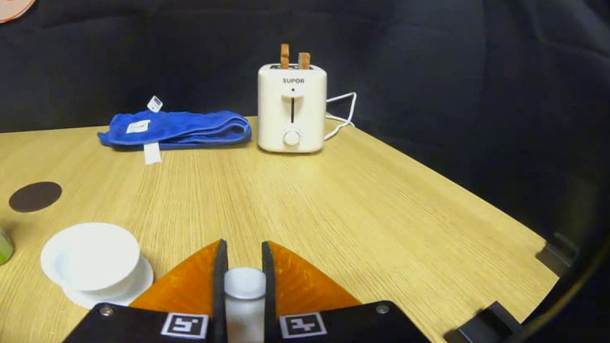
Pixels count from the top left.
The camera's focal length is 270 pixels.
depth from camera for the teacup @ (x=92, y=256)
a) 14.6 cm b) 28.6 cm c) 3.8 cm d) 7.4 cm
a)

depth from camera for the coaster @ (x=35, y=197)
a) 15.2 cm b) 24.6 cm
b)

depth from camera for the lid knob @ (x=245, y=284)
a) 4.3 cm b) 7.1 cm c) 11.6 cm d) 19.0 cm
c)

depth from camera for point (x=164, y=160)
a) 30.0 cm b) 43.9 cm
b)

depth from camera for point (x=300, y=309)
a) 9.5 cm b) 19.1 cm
a)

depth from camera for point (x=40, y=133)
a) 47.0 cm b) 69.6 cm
a)

